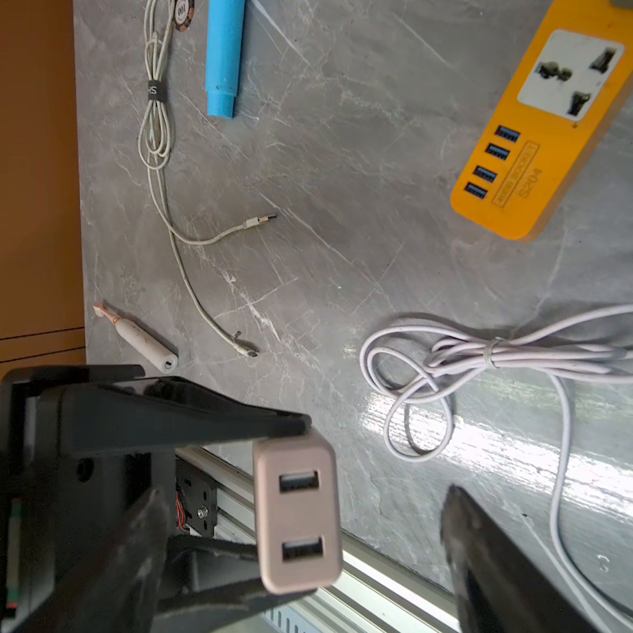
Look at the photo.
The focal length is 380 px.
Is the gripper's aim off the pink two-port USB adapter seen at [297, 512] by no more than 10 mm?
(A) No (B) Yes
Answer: (A)
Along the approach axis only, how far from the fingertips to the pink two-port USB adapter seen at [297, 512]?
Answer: 1.5 cm
